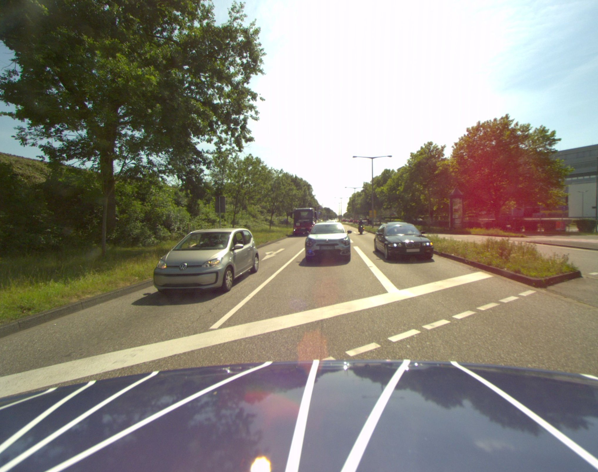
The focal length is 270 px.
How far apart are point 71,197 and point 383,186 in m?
60.6

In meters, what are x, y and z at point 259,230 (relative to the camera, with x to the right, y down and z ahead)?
(-4.80, -0.75, 34.34)

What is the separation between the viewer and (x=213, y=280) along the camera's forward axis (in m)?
5.85

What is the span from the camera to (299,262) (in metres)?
11.5

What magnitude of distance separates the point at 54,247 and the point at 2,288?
212 inches

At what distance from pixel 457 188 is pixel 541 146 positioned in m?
13.9

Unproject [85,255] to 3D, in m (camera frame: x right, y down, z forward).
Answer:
(-9.11, 0.80, 12.24)

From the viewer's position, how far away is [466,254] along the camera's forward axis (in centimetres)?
894

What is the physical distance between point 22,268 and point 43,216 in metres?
5.60

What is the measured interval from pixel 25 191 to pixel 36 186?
11.6ft

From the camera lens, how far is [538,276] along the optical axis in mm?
5999

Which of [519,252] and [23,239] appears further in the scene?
[23,239]

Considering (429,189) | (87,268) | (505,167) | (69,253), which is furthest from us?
(429,189)

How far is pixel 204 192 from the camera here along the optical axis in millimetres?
14166

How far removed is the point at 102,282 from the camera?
285 inches

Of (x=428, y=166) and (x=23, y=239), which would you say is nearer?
(x=23, y=239)

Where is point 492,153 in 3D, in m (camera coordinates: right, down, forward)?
(25.47, -10.74, 33.07)

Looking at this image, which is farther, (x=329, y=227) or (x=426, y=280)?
(x=329, y=227)

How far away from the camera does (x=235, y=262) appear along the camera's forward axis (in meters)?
6.97

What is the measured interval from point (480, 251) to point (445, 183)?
30934mm

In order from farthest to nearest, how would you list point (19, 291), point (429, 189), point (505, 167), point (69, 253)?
point (429, 189) > point (505, 167) > point (69, 253) > point (19, 291)

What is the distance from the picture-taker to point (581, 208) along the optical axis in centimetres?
6908

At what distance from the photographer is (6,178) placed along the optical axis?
40.5 feet
